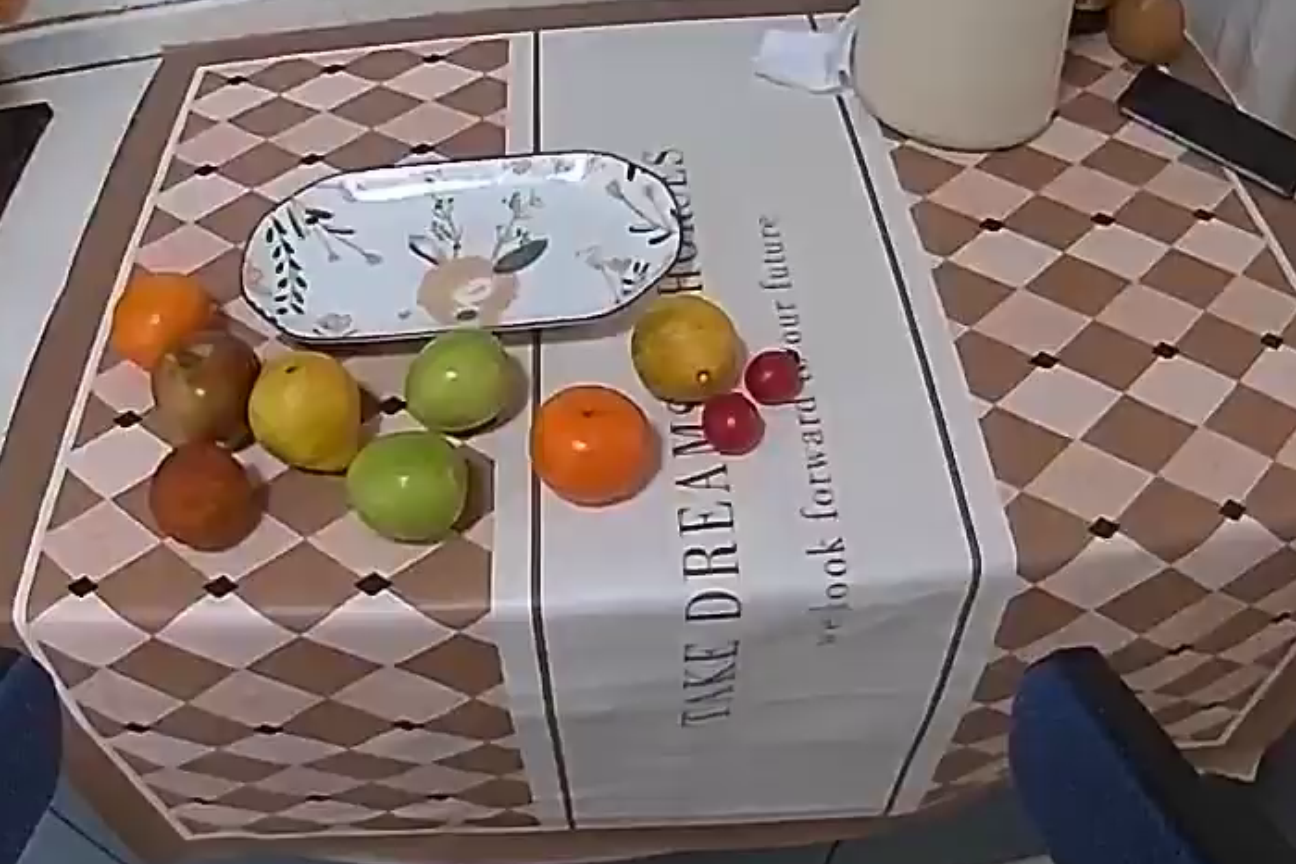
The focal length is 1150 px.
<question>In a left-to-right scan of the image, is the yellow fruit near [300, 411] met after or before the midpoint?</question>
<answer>before</answer>
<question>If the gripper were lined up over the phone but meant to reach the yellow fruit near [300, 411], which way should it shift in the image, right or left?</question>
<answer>left</answer>
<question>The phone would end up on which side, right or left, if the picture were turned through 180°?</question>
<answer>left</answer>
